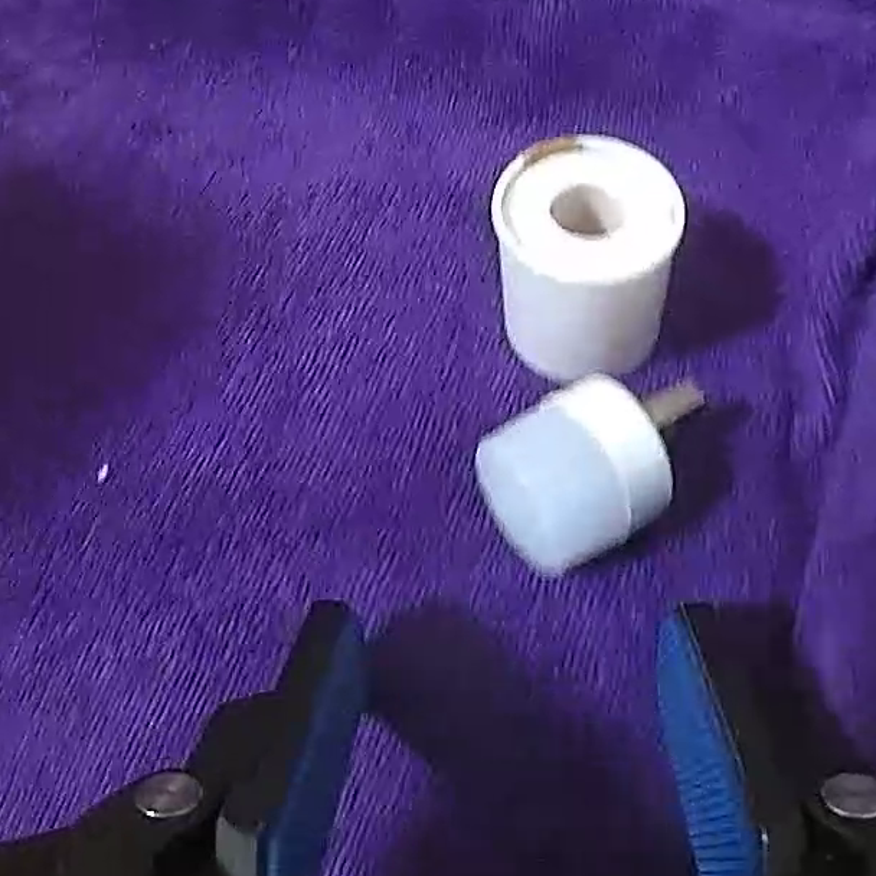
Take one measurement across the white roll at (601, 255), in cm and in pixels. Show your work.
Physical size ≈ 2.7 cm
Edge pixels: (502, 267), (677, 247)
Apparent size = √((677 − 502)² + (267 − 247)²) = 176 px
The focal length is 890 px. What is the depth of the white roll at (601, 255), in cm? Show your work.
Distance from the camera = focal length × physical size ÷ apparent size = 890 × 2.7 ÷ 176 = 13.7 cm
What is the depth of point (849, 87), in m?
0.148
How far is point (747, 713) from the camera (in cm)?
9.1
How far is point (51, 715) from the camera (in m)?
0.126
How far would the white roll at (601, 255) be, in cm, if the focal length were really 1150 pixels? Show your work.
Distance from the camera = focal length × physical size ÷ apparent size = 1150 × 2.7 ÷ 176 = 17.6 cm
